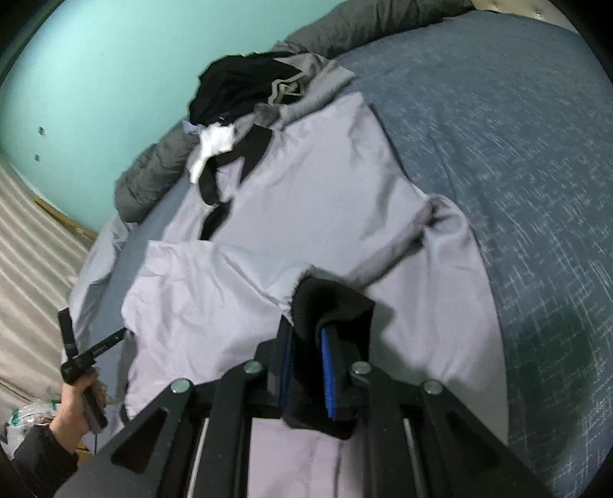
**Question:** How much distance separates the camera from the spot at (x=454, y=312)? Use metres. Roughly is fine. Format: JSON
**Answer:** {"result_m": 0.10}

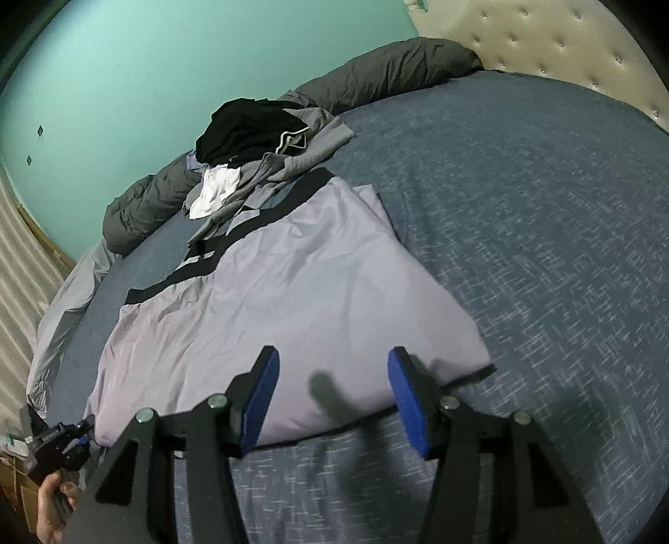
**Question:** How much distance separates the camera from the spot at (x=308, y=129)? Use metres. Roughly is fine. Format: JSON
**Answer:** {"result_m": 0.61}

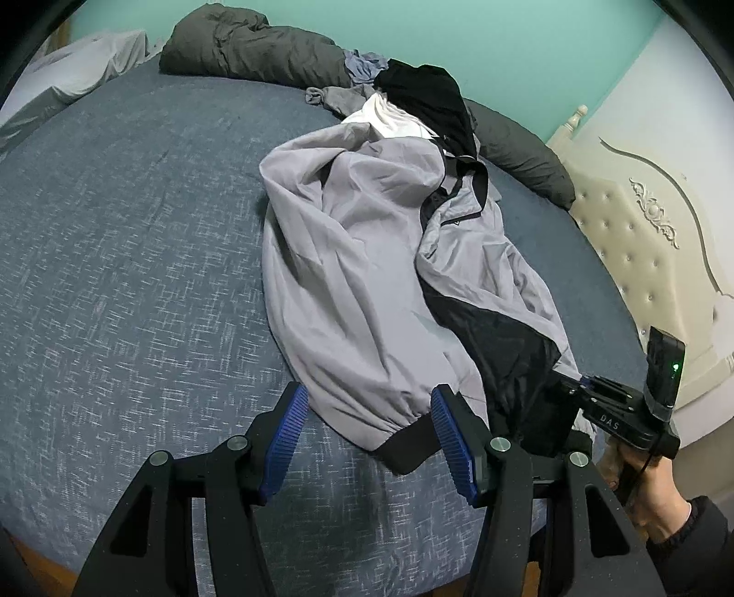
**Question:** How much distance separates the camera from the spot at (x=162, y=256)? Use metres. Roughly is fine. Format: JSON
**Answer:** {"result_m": 0.23}

